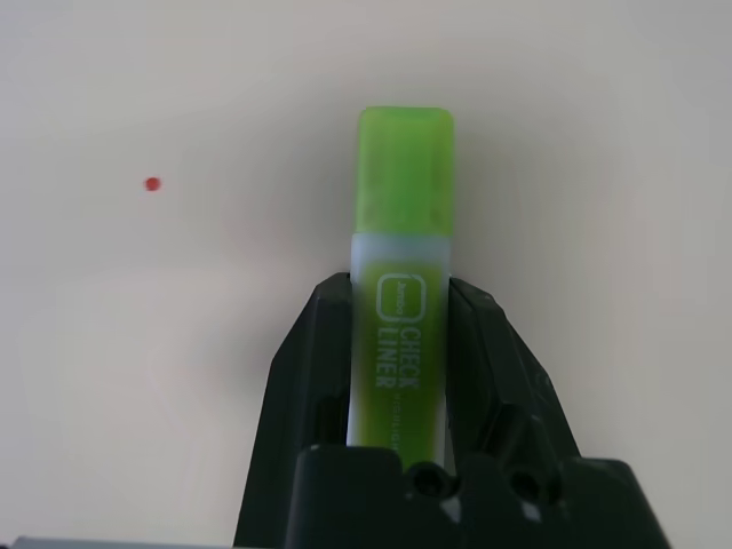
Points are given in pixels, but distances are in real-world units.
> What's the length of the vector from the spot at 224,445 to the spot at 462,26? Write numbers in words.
one hundred thirty-one millimetres
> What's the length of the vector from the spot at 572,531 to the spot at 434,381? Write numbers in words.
fifty-two millimetres
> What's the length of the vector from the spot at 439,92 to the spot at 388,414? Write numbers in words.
eighty-six millimetres
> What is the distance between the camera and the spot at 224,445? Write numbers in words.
one hundred twenty-two millimetres
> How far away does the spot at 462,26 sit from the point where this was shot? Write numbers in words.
one hundred twenty-three millimetres
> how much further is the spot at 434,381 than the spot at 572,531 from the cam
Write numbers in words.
fifty-one millimetres
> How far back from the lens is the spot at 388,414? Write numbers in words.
one hundred six millimetres
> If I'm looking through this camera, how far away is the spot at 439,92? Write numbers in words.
one hundred twenty-three millimetres
